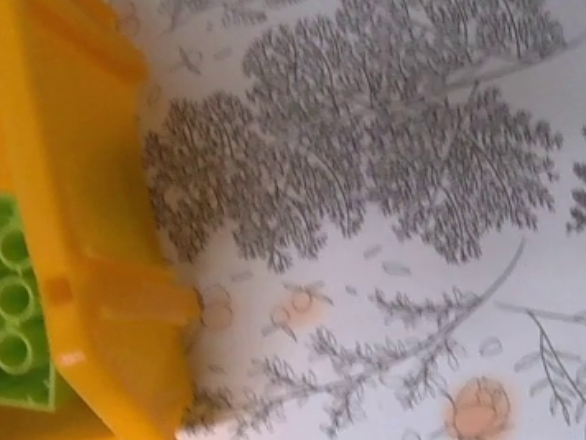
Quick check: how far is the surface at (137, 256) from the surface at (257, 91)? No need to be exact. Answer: 3 in
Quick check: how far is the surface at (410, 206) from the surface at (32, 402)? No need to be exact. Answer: 5 in
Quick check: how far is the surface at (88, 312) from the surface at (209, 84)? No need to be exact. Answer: 4 in
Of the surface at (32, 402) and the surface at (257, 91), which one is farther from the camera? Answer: the surface at (257, 91)
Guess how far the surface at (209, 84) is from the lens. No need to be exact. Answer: 9 in
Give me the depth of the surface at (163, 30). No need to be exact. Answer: 10 in
